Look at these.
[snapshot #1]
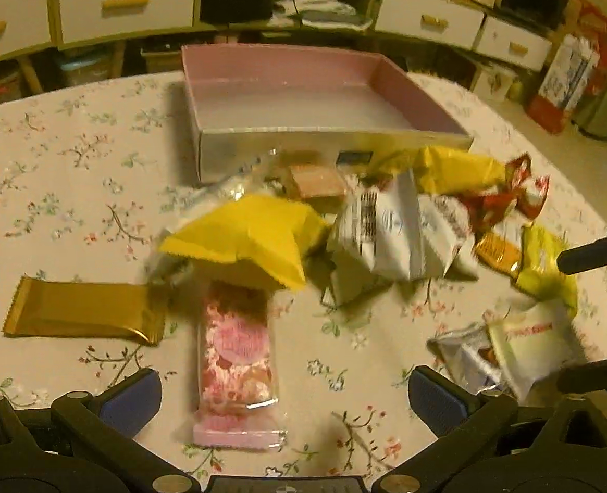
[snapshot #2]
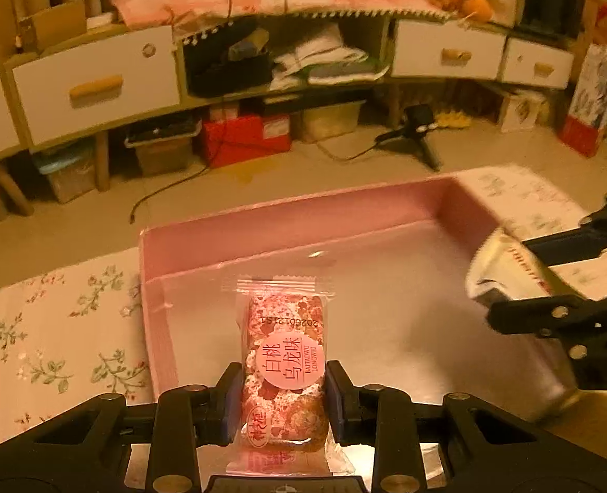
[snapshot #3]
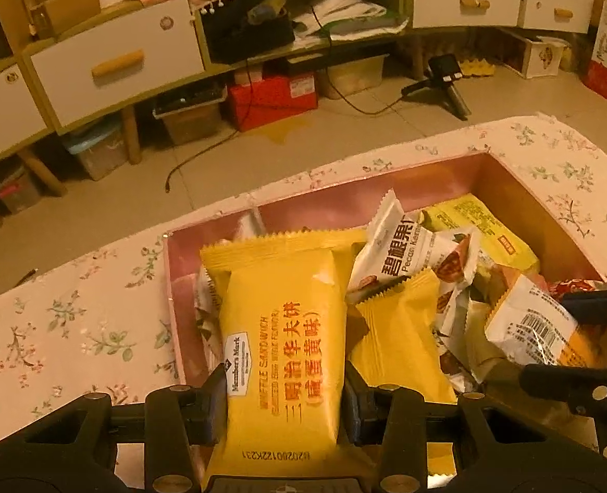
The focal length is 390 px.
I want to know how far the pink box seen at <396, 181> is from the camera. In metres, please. Looks like 0.27 m.
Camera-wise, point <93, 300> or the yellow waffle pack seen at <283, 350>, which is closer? It's the yellow waffle pack seen at <283, 350>.
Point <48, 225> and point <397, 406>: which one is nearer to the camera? It's point <397, 406>.
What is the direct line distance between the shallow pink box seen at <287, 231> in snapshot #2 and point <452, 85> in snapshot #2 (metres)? The distance is about 1.39 m.
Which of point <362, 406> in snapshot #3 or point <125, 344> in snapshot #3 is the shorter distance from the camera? Point <362, 406> in snapshot #3.
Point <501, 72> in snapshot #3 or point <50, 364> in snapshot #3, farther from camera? It's point <501, 72> in snapshot #3.
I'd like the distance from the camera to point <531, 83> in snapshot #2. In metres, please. That's 1.18 m.
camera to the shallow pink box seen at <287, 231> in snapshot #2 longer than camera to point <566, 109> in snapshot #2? No
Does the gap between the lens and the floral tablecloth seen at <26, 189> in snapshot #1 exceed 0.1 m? Yes
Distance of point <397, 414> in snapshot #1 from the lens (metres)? Roughly 0.19 m from the viewpoint.
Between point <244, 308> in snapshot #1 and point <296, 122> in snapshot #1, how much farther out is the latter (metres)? Estimated 0.18 m.
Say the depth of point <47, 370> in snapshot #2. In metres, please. The depth is 0.21 m.
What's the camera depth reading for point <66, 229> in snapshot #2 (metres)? Around 0.80 m.
